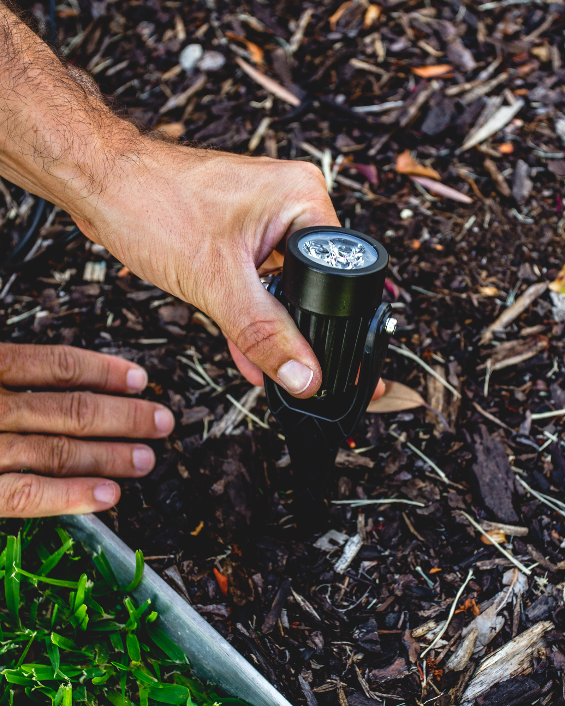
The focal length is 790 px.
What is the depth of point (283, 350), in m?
0.43
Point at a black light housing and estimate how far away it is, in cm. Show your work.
Location: (336, 340)
Edge pixels: (315, 501), (342, 228)
Size in the image = √((342 - 315)² + (501 - 228)²) = 274 px
True size ≈ 14.9 cm
Depth = focal length · true size / size in the image = 790 · 14.9 / 274 = 43.0 cm
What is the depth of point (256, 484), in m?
0.54
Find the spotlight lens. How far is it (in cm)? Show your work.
Location: (337, 250)
Edge pixels: (298, 243), (376, 257)
Size in the image = √((376 - 298)² + (257 - 243)²) = 79 px
True size ≈ 4.3 cm
Depth = focal length · true size / size in the image = 790 · 4.3 / 79 = 43.0 cm
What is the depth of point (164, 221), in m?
0.46
